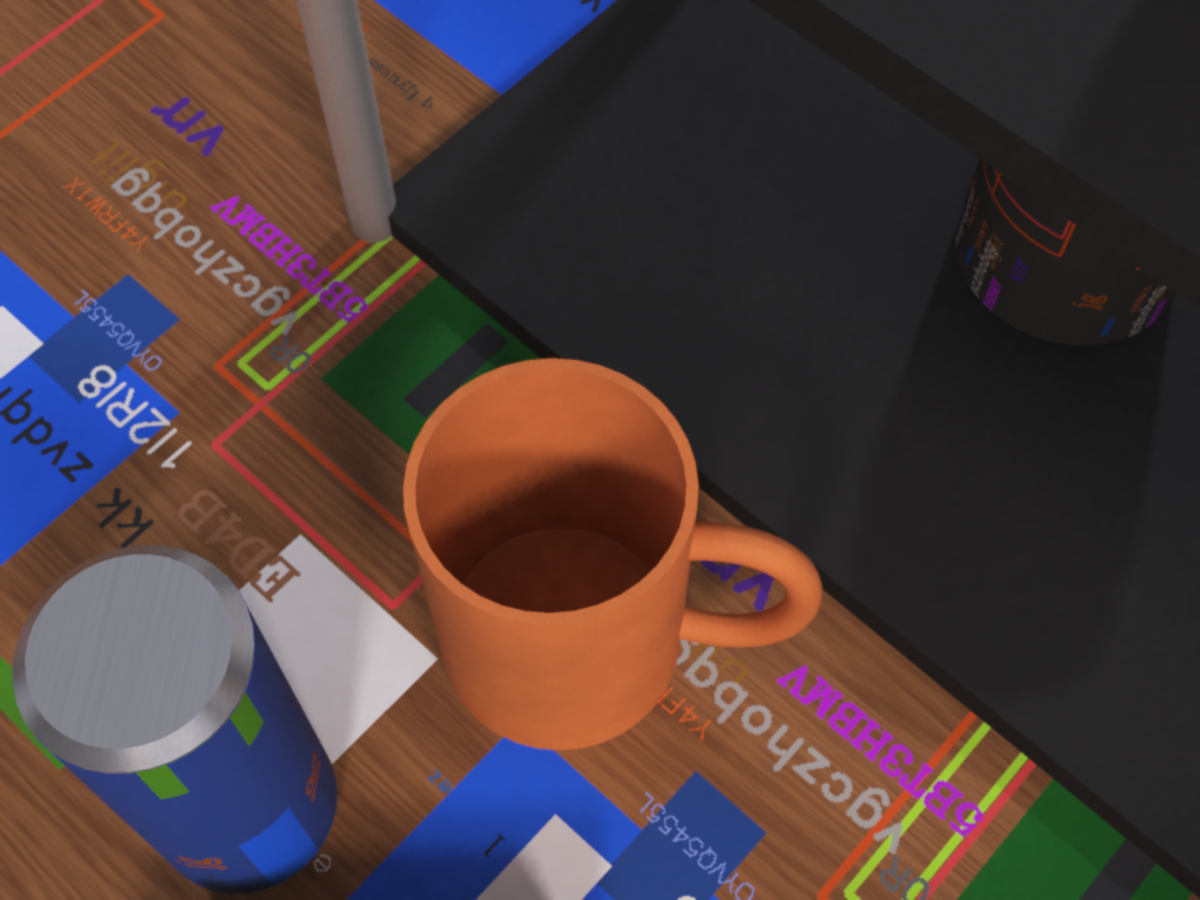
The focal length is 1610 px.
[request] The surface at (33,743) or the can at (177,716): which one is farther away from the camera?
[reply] the surface at (33,743)
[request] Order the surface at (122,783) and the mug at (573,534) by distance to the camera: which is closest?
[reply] the surface at (122,783)
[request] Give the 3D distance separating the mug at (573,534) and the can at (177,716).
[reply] 184 mm
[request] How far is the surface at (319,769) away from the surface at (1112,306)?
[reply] 277 mm
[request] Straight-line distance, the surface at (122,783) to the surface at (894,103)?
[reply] 363 mm
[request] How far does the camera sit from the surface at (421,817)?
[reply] 469 mm
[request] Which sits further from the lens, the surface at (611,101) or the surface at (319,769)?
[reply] the surface at (611,101)
